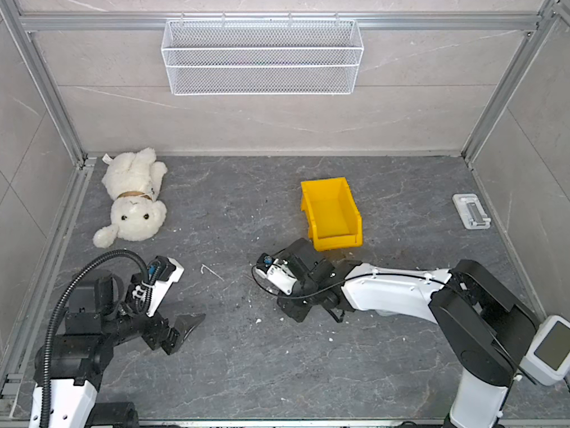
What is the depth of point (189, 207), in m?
1.11
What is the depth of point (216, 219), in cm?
108.5
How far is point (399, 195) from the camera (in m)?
1.14
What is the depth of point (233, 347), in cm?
87.1
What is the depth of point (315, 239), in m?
0.98
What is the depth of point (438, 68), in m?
1.06
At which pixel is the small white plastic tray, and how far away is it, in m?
(468, 206), 1.097 m
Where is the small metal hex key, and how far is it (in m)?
(212, 271), 0.988 m
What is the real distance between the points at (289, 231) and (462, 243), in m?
0.44
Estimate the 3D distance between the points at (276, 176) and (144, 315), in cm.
62.7
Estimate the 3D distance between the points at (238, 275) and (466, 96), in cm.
77.9
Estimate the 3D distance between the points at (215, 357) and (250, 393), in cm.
10.3
